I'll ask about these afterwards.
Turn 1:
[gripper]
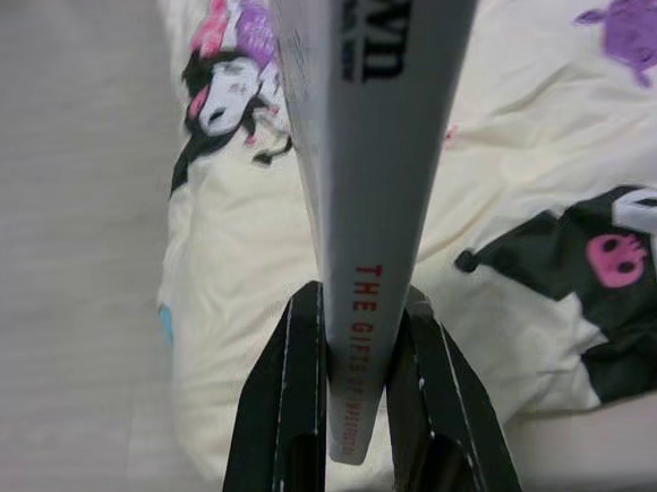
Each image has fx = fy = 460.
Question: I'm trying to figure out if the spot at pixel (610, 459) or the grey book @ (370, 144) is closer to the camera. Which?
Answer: grey book @ (370, 144)

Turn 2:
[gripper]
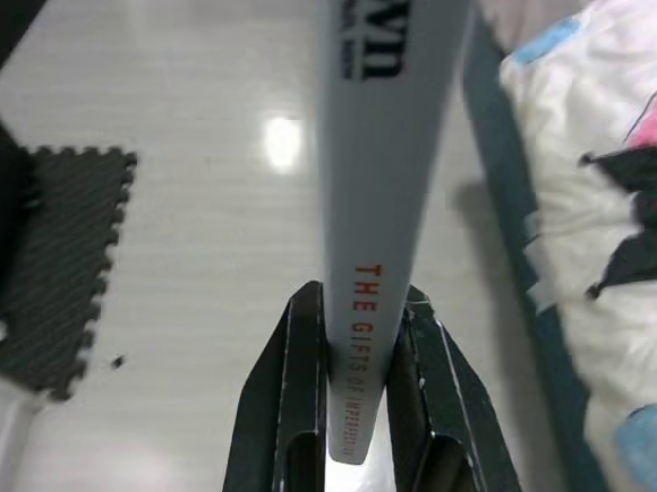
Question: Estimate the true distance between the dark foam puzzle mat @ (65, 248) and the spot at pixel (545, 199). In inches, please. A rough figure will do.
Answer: 34

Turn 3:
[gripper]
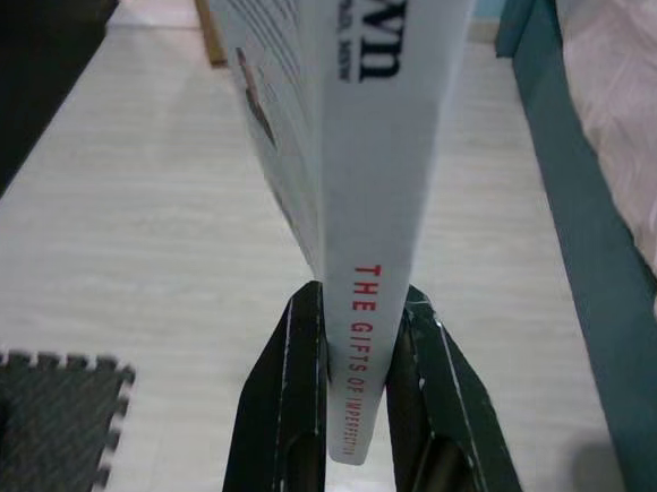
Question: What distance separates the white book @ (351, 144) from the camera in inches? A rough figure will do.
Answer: 2

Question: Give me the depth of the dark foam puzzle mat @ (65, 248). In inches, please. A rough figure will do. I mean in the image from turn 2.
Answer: 36

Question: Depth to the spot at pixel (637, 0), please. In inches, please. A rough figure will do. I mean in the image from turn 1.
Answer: 17

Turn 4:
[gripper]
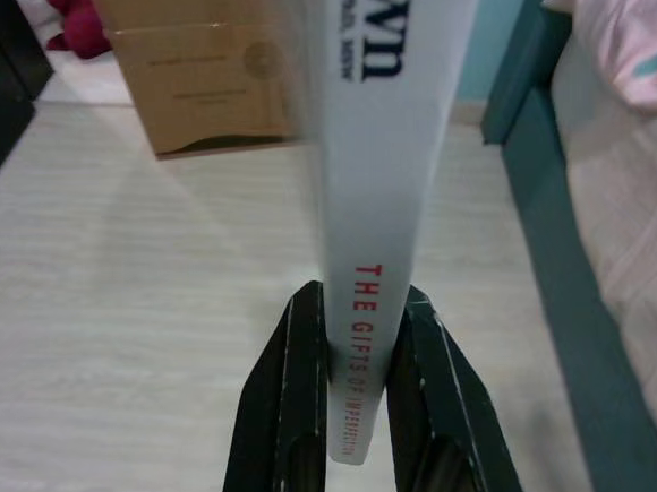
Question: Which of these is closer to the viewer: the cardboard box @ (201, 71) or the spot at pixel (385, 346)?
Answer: spot at pixel (385, 346)

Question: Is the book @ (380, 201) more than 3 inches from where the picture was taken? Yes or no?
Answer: No.

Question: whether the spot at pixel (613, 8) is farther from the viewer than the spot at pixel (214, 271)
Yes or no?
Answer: No.

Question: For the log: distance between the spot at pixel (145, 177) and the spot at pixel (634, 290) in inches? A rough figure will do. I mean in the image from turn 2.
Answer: 36

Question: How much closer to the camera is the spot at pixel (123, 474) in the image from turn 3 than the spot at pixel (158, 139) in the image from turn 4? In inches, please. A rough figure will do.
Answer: 16

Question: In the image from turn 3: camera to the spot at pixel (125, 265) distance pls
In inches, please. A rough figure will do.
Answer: 35

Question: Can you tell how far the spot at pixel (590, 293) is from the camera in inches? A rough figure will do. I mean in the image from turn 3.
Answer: 34

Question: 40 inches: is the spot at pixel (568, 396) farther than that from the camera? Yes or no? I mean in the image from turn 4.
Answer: No.

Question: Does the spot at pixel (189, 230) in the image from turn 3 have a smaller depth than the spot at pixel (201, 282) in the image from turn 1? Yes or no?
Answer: No.

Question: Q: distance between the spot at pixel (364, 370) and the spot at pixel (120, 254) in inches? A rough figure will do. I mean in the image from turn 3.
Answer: 35

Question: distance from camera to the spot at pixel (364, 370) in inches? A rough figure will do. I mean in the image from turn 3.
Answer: 3

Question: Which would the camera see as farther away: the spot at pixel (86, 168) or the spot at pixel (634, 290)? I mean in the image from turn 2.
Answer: spot at pixel (86, 168)

